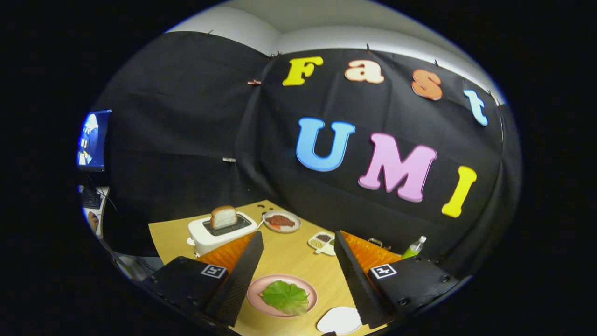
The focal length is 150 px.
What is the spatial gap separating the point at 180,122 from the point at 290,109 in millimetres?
721

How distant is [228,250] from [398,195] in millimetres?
744

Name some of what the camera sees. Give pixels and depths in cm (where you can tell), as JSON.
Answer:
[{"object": "small white divided tray", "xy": [322, 242], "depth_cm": 62.7}, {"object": "white toaster", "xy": [207, 235], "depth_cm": 32.5}, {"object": "wooden table", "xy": [291, 256], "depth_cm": 51.6}, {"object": "pink plate", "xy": [254, 288]}, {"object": "green leaf", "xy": [285, 297]}, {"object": "white dish", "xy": [340, 320]}]

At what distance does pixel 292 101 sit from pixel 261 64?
0.625 m

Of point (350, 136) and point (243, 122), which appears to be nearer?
point (350, 136)

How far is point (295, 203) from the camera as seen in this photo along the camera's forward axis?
93.2cm

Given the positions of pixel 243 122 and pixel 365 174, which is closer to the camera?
pixel 365 174

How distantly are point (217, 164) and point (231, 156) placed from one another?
13.1cm

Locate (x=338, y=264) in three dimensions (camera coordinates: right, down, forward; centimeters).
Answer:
(14.3, 41.6, 49.8)

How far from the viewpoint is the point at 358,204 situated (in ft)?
2.402

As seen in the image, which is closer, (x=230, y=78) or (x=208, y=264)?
(x=208, y=264)

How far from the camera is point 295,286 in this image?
1.140 ft

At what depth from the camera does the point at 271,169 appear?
1009mm

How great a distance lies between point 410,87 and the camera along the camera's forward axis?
525 millimetres

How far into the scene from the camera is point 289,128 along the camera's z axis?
91.7 cm

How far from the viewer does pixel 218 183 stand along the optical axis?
1024mm

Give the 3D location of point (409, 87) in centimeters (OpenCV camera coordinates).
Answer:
(56.3, -52.4, 52.9)

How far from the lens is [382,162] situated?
66.0 cm
